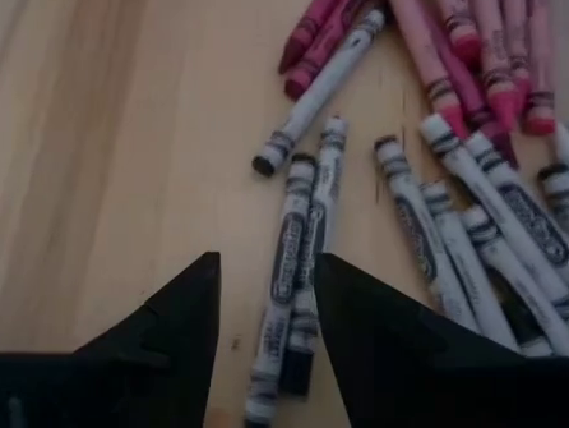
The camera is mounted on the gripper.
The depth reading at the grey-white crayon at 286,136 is 141 mm.
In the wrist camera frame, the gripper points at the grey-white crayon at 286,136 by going up.
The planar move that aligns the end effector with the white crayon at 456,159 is 64 mm right and 22 mm up.
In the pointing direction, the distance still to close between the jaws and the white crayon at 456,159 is 37 mm.
